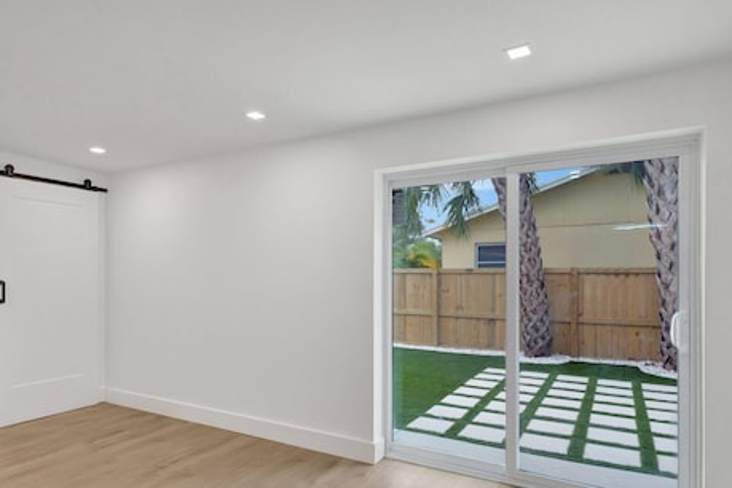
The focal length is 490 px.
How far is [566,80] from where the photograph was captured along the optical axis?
283 centimetres

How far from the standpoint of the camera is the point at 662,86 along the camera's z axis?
2.75 meters

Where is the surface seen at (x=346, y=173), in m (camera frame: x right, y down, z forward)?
(-0.15, -0.52, 3.69)

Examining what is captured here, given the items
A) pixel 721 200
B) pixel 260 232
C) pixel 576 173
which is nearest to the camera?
pixel 721 200

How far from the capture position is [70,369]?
4.55 metres

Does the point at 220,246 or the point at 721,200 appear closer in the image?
the point at 721,200

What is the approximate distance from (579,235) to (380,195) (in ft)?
4.45

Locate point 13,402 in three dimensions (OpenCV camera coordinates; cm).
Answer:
(-312, 141, 405)

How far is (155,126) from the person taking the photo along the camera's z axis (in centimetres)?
351

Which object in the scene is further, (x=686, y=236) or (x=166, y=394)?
(x=166, y=394)

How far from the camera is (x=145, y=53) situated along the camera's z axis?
237 centimetres

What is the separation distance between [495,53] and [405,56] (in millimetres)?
427

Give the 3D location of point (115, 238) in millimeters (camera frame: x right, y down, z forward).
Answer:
(-2597, -52, 4898)

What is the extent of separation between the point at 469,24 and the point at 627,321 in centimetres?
195

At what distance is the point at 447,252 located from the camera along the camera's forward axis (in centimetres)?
358

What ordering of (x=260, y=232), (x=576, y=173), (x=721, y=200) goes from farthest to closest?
(x=260, y=232) > (x=576, y=173) > (x=721, y=200)

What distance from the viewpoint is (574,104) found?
2965 millimetres

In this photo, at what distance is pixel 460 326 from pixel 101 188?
384 centimetres

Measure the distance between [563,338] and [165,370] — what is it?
3.49 meters

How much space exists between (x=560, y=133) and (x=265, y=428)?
9.95 ft

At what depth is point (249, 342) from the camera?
4034mm

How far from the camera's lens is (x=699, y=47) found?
2.47 m

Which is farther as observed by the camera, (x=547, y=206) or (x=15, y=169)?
(x=15, y=169)
